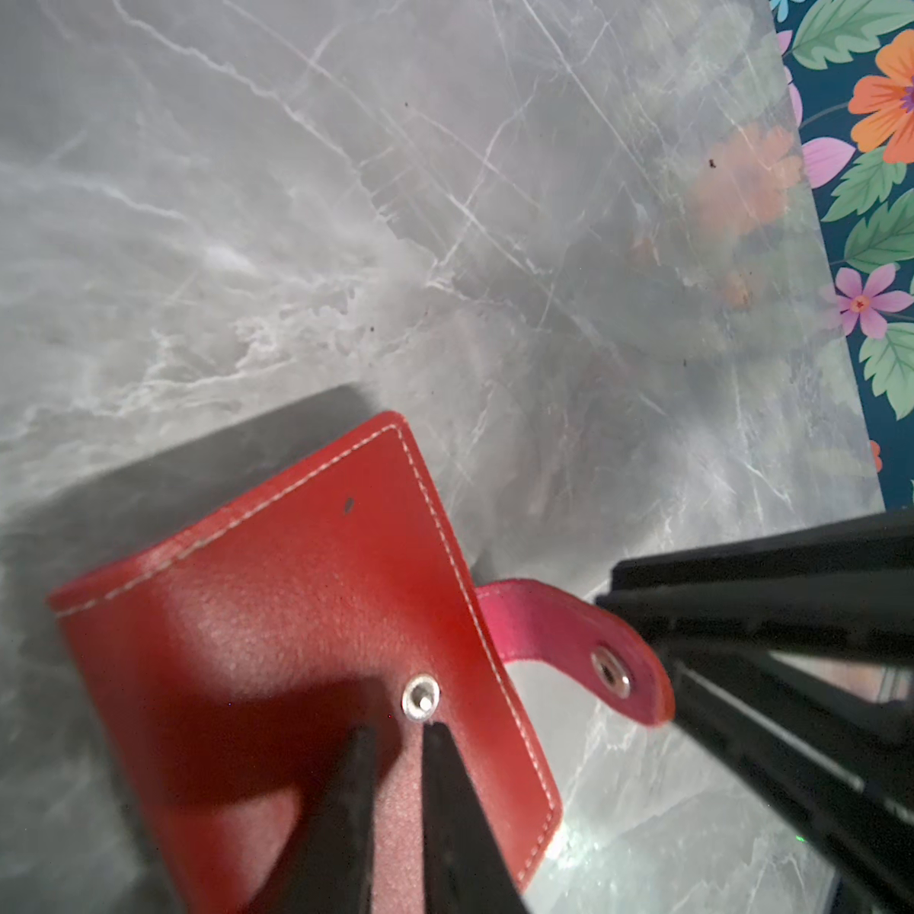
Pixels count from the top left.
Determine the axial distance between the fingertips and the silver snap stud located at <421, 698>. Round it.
1 centimetre

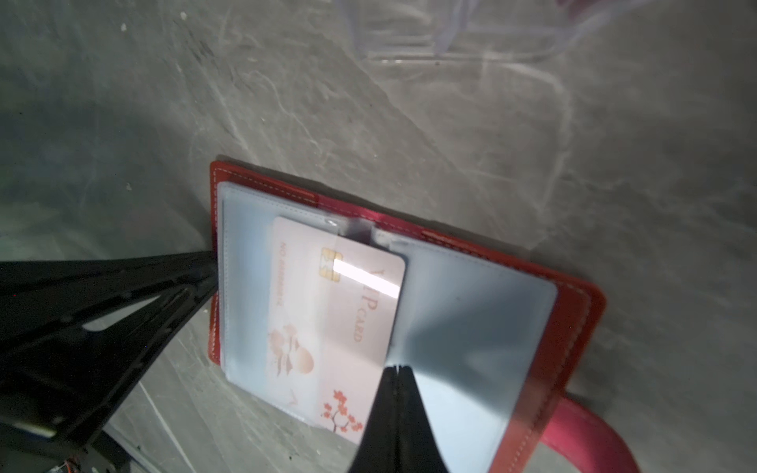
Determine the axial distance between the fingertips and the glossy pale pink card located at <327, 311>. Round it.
2 centimetres

